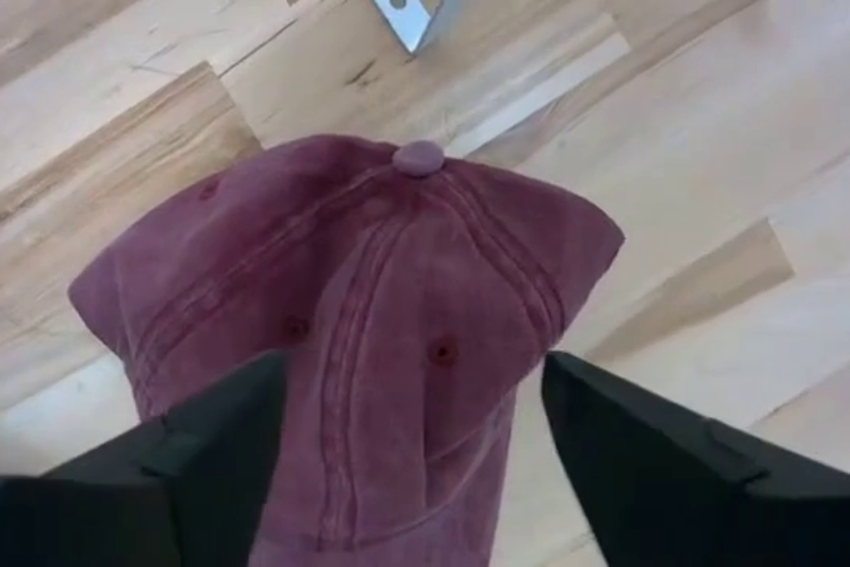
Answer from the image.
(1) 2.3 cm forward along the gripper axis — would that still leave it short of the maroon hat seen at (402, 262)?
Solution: Yes
